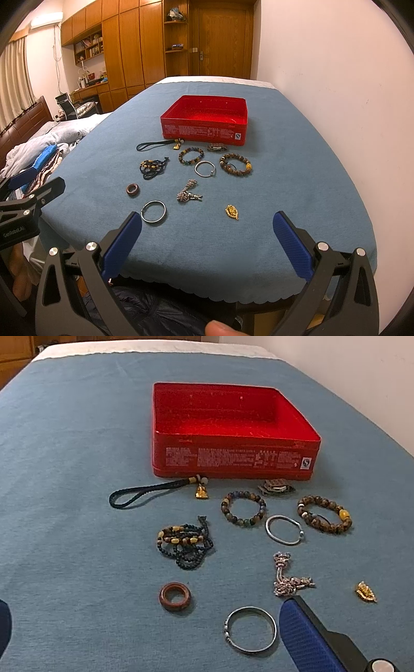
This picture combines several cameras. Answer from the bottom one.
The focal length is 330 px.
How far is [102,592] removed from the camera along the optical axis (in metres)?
0.30

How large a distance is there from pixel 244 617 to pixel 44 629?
0.603ft

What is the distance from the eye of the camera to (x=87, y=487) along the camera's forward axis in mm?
424

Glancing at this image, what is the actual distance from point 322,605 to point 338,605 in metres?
0.02

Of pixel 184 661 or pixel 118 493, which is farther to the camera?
pixel 118 493

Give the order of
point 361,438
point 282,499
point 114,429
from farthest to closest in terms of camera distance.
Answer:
point 361,438 → point 114,429 → point 282,499

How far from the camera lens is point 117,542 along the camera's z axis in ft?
1.15

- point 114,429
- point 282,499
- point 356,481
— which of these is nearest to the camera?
point 282,499

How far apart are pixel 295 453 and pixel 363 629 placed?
0.27m

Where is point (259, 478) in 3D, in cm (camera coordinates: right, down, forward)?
(7.7, -3.7, 48.6)

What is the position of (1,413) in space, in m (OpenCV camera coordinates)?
(-0.445, -0.205, 0.608)

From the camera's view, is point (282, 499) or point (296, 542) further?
point (282, 499)

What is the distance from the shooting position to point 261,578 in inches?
13.18

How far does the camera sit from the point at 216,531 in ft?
1.26

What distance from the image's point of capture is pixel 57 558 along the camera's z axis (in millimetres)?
320

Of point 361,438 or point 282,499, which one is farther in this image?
point 361,438

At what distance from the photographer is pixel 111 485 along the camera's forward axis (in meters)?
0.43

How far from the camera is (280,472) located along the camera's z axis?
484 millimetres

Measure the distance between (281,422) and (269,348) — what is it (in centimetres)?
104.2

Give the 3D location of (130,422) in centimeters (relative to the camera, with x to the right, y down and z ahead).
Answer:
(-14.0, -15.2, 59.4)

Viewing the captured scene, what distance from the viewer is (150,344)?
1.25 metres

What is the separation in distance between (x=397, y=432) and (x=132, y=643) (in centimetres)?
82.8

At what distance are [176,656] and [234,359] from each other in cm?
108.6
